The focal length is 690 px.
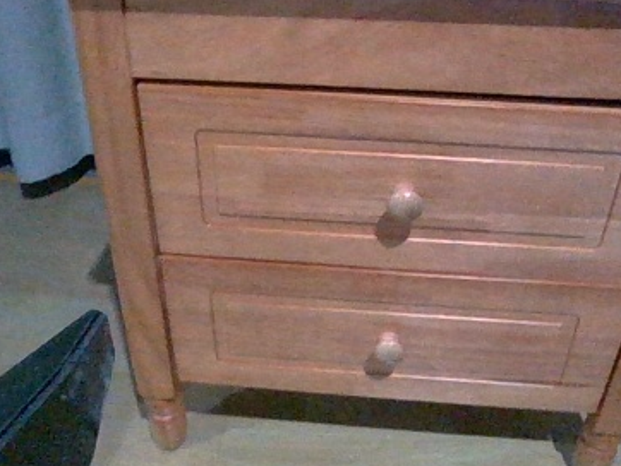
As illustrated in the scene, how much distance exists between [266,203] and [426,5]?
6.93 inches

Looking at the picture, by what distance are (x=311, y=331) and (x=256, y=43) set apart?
24.2 centimetres

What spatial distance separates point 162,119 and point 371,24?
153 mm

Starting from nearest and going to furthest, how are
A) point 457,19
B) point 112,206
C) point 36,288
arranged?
point 457,19 < point 112,206 < point 36,288

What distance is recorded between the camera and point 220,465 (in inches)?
26.54

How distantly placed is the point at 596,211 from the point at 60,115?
766 mm

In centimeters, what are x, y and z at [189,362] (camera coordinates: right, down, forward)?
(-10.3, 11.0, 59.3)

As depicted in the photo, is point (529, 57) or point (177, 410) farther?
point (177, 410)

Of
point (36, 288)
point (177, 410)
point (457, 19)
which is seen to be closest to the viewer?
point (457, 19)

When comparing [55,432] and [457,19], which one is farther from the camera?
[457,19]

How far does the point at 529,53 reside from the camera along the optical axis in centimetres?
40.0

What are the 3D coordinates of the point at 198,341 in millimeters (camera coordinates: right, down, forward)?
(-93, 90, 576)

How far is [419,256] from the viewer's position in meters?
0.498

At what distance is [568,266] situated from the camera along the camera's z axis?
1.592 ft

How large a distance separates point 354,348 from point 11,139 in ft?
2.146

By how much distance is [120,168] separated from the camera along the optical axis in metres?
0.475

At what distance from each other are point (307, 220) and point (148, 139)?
0.406 ft

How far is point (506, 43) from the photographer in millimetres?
398

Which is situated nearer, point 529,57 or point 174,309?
point 529,57

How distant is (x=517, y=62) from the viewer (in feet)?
1.328

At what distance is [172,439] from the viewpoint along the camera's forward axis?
0.675m

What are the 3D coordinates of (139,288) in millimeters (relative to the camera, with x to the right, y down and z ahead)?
(-133, 43, 538)

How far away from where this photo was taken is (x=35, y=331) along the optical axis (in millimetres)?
805
